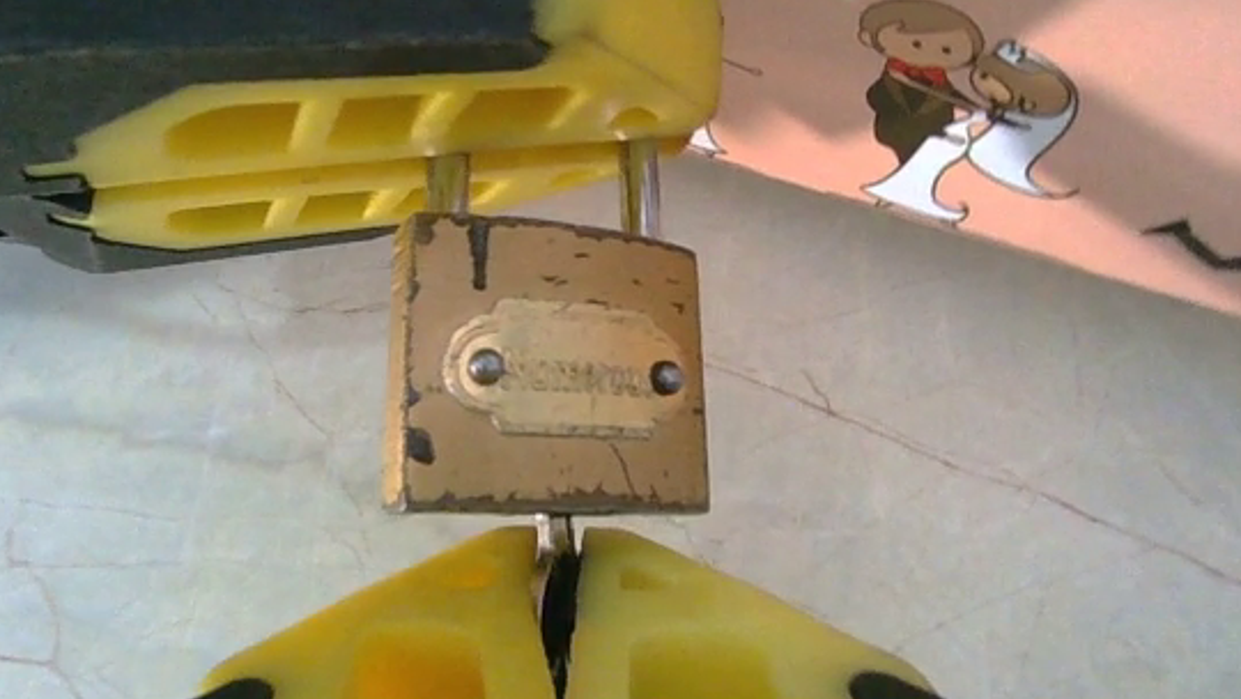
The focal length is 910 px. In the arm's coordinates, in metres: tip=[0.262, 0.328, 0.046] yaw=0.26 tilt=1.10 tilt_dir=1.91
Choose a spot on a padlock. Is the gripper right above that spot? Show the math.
Padlock: pixel (548, 364)
Spot straight below the gripper: (559, 580)
Offset right in the picture ~ 0.003 m
Offset up in the picture ~ 0.008 m
Picture right, in the arm's axes = (cos(yaw), sin(yaw)) = (cos(0.26), sin(0.26)) = (0.966, 0.257)
Picture up, in the arm's axes = (-sin(yaw), cos(yaw)) = (-0.257, 0.966)
Move = offset right * picture right + offset up * picture up = 0.003 * (0.966, 0.257) + 0.008 * (-0.257, 0.966) = (0.001, 0.008) m
Goal = tip + move = (0.262, 0.328) + (0.001, 0.008) = (0.263, 0.336) m
Distance to move = sqrt(0.001**2 + 0.008**2) = 0.008 m
Lined up (within 0.02 m)? 0.008 < 0.02, so yes
